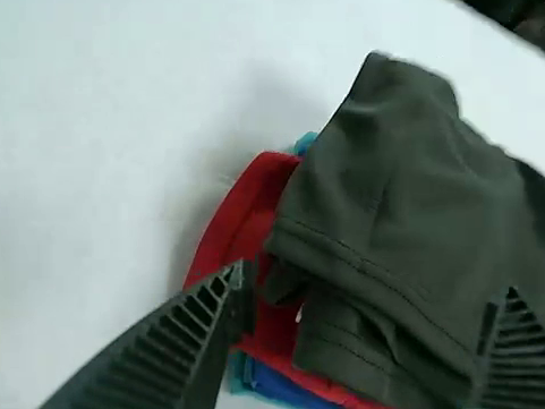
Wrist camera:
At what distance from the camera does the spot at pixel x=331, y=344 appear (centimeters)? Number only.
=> 20.5
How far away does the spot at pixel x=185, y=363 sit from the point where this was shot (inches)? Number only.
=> 3.8
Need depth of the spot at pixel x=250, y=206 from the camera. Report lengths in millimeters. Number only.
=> 268
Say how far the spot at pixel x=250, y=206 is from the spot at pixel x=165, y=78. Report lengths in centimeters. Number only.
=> 10.9
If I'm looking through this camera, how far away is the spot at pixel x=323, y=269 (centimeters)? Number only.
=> 20.7
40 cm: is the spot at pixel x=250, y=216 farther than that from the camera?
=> no
